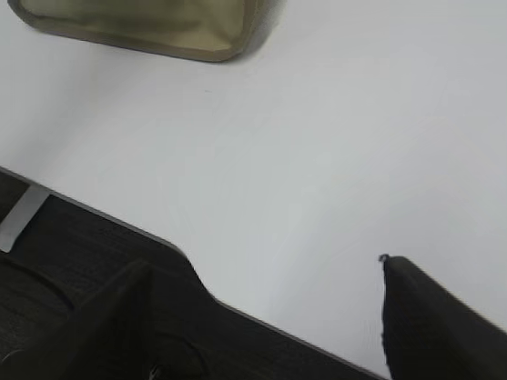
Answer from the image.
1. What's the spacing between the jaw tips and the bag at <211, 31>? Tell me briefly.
About 32.3 cm.
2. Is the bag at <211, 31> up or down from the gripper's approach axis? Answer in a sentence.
You'd move up.
